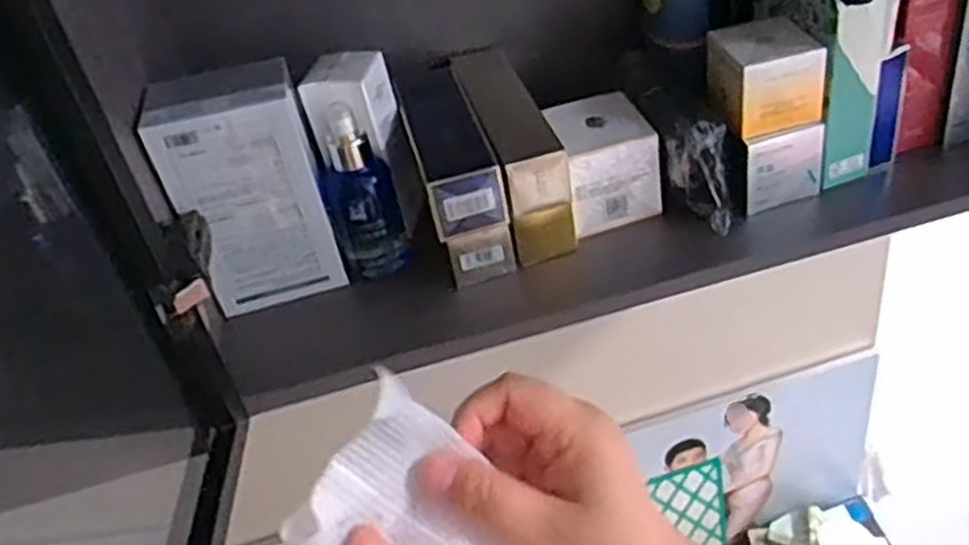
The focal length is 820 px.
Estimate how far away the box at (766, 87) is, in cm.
64.0
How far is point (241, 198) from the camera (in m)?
0.552
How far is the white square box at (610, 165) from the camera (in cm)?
66.4
